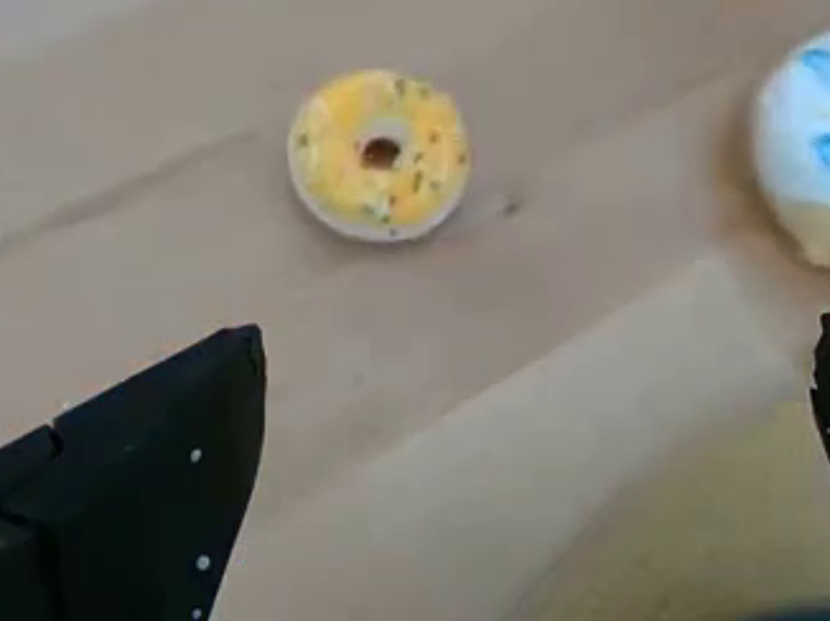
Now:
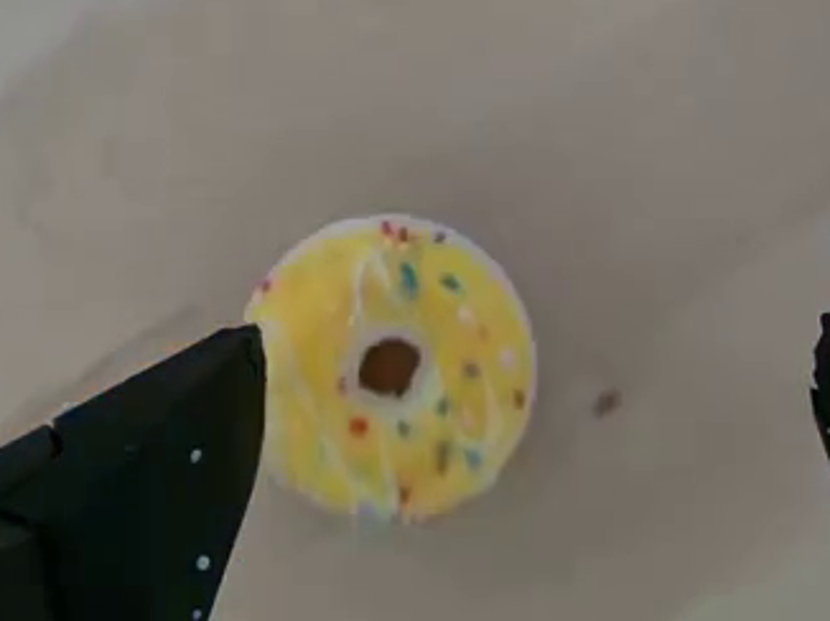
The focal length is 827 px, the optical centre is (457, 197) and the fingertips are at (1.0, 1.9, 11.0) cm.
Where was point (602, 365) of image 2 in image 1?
[508, 186]
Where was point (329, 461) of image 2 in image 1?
[348, 177]
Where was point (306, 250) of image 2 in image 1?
[342, 77]
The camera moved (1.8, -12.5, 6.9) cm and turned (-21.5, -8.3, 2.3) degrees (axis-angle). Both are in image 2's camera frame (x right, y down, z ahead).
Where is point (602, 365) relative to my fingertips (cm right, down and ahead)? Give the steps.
In image 1: (508, 186)
Lens distortion: small
Without the rotation = (508, 186) rotated by (21.5, 8.3, -2.3) degrees = (634, -151)
Shift in y = -151 − 365 = -516 px
Pixels from centre = -151 − 197 = -348 px
Depth = (focal length × move down − pixels from centre × move ahead) ÷ shift = (827 × (-12.5) − (-348) × 6.9) ÷ (-516) = (-10337.5 − (-2401.2)) ÷ (-516) = -7936.3 ÷ (-516) = 15.4 cm
Right of the camera = (x − centre x) × depth ÷ focal length = (602 − 457) × 15.4 ÷ 827 = 2.7 cm
Down from the camera = (y − centre y) × depth ÷ focal length = (365 − 197) × 15.4 ÷ 827 = 3.1 cm
From the fingertips = (right, down, depth) − fingertips = (2.7, 3.1, 15.4) − (1.0, 1.9, 11.0) = (1.7, 1.2, 4.4) cm
Would closing now pinch that exact spot? no
